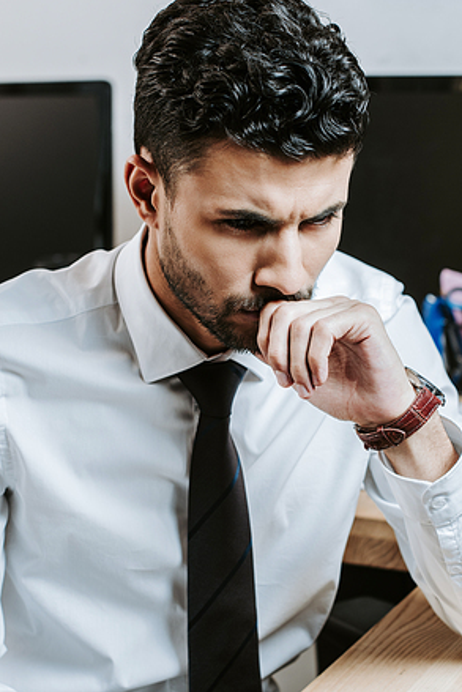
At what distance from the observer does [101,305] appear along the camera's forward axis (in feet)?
3.58

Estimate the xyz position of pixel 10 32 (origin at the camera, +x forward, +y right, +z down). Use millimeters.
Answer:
(2223, -443, -628)

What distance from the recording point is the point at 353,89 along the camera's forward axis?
99cm

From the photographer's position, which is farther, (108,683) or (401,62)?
(401,62)

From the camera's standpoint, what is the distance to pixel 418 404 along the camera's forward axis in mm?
1031

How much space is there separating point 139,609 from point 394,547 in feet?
1.11

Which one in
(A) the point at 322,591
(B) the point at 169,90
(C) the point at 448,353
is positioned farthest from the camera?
(C) the point at 448,353

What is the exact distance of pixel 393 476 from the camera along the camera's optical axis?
101 cm

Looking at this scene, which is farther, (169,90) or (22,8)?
(22,8)

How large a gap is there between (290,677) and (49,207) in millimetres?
998

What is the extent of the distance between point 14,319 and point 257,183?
28 cm

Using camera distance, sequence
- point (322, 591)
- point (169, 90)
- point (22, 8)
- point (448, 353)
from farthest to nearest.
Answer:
point (22, 8) → point (448, 353) → point (322, 591) → point (169, 90)

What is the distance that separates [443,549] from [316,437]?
0.69 feet

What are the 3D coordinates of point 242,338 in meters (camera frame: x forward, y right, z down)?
(1.02, 0.01, -0.01)

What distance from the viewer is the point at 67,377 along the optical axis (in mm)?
1060

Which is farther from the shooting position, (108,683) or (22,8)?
(22,8)

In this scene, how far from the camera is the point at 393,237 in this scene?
1.82m

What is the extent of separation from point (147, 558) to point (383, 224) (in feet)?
3.02

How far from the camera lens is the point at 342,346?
1.05m

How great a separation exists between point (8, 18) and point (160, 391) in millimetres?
1390

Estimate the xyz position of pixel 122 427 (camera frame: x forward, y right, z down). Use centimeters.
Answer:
(107, -11, 8)

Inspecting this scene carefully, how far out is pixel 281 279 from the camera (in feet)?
3.24

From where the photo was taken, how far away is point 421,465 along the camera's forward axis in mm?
1013
